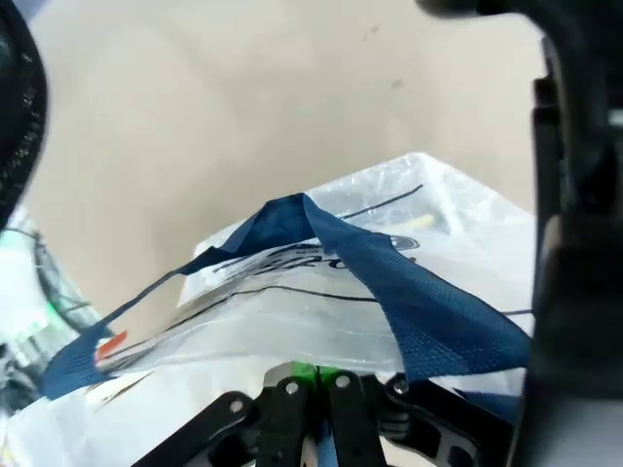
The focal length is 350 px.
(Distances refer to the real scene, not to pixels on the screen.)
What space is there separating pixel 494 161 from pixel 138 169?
372 mm

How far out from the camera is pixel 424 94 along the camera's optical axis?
315 millimetres

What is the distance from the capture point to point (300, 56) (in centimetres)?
30.6

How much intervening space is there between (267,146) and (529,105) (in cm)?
28.9

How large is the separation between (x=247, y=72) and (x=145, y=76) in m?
0.11

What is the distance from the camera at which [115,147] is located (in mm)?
321

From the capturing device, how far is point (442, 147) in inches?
12.90

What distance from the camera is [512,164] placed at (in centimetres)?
33.2

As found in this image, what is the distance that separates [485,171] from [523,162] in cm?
5.2

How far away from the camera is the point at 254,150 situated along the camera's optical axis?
32.7 cm

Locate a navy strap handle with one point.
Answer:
(389, 281)

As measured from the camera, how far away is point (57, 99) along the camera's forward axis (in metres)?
0.30

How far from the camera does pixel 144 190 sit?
1.092 feet

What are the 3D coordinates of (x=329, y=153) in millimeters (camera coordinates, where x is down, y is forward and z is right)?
(-84, 329, 17)

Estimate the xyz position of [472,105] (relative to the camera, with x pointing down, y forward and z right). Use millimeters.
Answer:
(-140, 317, 166)
